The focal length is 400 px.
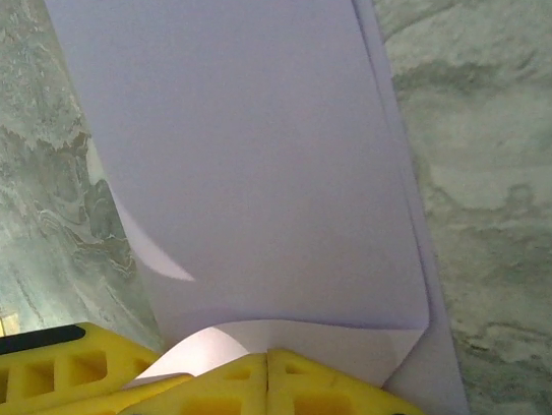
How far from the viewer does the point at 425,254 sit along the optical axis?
6.2 cm

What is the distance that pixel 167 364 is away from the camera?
0.107 meters

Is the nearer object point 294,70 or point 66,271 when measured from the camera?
point 294,70

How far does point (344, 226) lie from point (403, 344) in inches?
0.88

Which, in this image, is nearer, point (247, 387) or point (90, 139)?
point (247, 387)

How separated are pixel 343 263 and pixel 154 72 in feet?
0.224

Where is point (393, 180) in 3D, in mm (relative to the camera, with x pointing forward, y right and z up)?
(63, 18, 4)

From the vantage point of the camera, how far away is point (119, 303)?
0.516 feet

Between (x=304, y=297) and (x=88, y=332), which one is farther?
(x=88, y=332)

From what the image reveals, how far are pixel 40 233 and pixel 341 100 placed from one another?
0.216 meters

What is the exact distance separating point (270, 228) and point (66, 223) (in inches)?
5.49

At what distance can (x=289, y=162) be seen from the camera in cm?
7.6

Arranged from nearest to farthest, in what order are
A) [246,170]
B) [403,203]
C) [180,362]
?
[403,203], [246,170], [180,362]

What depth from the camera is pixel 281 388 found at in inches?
2.80

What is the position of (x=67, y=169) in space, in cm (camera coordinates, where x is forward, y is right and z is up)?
(16.6, -8.9, 1.6)

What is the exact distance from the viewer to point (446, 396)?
64mm

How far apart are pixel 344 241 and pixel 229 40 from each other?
0.046 meters

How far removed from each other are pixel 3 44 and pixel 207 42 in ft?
0.548

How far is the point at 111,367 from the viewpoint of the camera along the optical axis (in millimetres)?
109

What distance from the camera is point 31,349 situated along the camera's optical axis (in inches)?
4.36

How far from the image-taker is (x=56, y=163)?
0.175 m

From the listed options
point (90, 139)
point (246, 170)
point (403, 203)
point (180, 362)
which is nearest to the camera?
point (403, 203)

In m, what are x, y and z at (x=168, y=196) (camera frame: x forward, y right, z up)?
(0.109, -0.030, 0.003)
